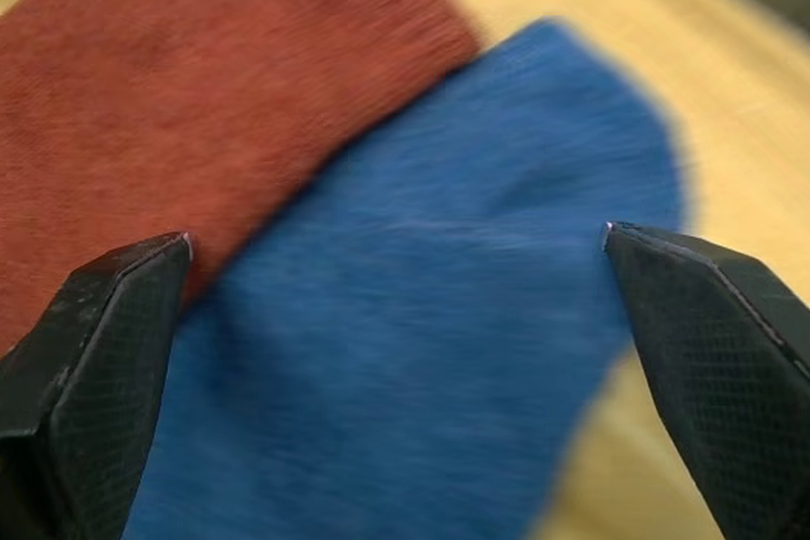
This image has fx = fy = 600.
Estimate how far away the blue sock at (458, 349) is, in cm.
10.0
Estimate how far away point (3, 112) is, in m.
0.127
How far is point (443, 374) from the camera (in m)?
0.097
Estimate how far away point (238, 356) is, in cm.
10.2
